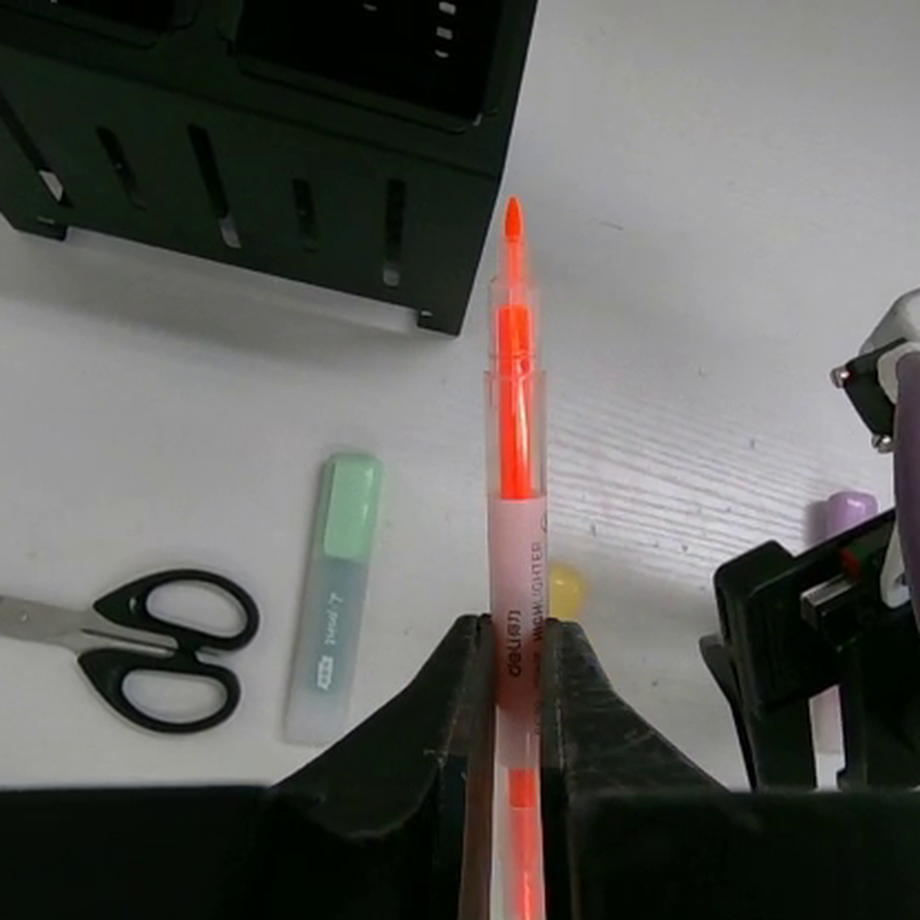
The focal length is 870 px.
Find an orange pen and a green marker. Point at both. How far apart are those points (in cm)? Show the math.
Orange pen: pixel (512, 420), depth ≈ 13.2 cm
Green marker: pixel (334, 596), depth ≈ 35.2 cm
Gap in the image plane ≈ 9.4 cm
Depth gap = 35.2 − 13.2 = 22.0 cm
Total distance = √(gap in the image plane² + depth gap²) = √(9.4² + 22.0²) = 23.9 cm
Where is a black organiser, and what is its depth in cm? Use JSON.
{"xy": [223, 188], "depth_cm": 29.5}
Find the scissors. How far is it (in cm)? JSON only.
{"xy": [135, 640], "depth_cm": 33.7}
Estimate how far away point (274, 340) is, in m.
0.371
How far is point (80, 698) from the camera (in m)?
0.334
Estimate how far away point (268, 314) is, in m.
0.372
